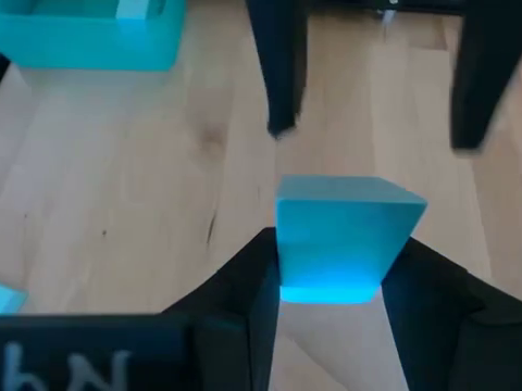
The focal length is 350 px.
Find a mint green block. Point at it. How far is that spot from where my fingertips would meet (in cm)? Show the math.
Where the fingertips would meet: pixel (326, 253), depth ≈ 10.9 cm
Mint green block: pixel (347, 216), depth ≈ 7.7 cm
Forward = object depth − fingertip depth = 7.7 − 10.9 = -3.2 cm
Right of the fingertips ≈ 0.1 cm
Down from the fingertips ≈ -1.4 cm
Distance = √(forward² + right² + down²) = √((-3.2)² + 0.1² + (-1.4)²) = 3.5 cm
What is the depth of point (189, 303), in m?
0.063
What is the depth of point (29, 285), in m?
0.271
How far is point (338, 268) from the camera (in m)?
0.088
